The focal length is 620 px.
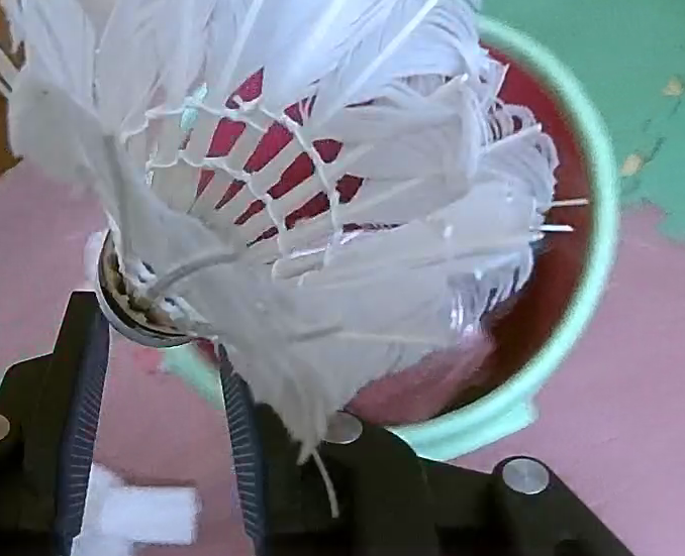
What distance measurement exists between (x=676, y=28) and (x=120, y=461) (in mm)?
724

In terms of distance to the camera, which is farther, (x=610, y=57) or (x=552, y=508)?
(x=610, y=57)

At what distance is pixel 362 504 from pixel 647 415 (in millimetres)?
491

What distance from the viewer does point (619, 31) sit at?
607mm

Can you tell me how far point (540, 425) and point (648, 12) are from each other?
18.11 inches

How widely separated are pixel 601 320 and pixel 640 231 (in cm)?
9.1

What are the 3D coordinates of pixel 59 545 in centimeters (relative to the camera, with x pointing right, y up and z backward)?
(-3.2, -3.5, -6.7)

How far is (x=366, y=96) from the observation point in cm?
8.5

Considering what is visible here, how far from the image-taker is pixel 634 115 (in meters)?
0.571

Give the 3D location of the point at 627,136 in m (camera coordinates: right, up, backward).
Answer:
(0.291, 0.121, -0.565)

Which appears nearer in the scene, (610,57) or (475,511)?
(475,511)

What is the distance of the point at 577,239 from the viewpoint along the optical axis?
0.304 meters

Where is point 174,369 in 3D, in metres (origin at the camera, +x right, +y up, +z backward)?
(-0.146, -0.085, -0.541)

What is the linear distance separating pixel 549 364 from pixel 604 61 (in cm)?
46.0

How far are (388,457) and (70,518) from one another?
42mm

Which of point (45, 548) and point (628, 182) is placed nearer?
point (45, 548)

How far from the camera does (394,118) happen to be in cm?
8.7

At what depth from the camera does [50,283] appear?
1.947 feet

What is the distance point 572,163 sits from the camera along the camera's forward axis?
1.002 ft

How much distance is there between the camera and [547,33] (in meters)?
0.619

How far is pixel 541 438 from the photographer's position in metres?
0.488
